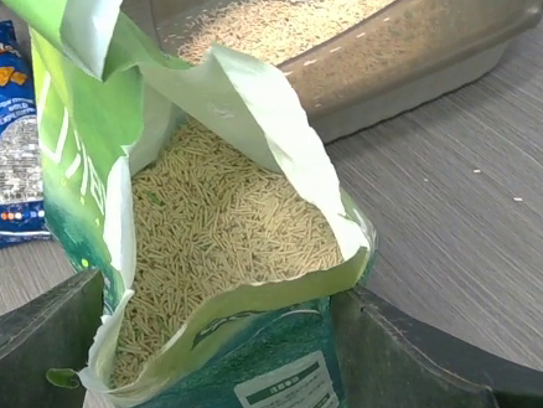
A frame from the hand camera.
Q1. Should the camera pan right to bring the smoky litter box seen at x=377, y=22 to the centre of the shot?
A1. Yes

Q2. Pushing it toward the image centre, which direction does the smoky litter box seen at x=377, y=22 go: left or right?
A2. Left

